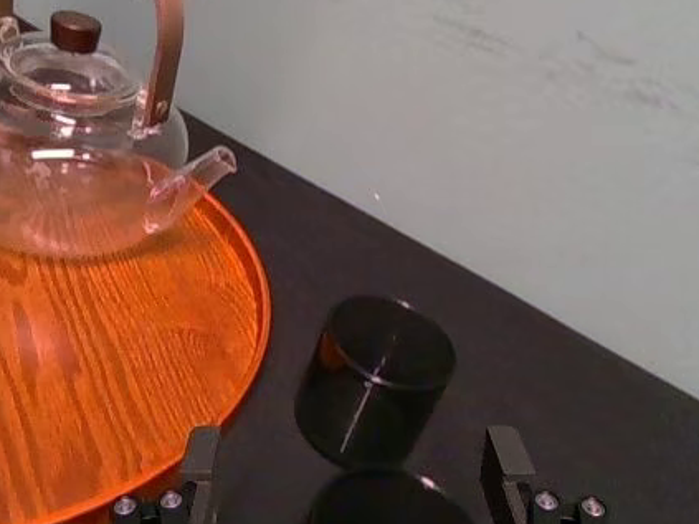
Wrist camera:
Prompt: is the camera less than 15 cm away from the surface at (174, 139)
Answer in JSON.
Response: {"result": false}

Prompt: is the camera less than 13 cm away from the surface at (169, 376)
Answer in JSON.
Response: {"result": false}

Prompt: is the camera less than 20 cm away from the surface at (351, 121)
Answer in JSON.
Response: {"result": false}

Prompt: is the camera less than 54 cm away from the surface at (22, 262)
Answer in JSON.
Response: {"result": true}

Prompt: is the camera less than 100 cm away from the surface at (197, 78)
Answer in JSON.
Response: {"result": true}

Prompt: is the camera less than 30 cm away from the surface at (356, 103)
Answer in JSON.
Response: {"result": false}

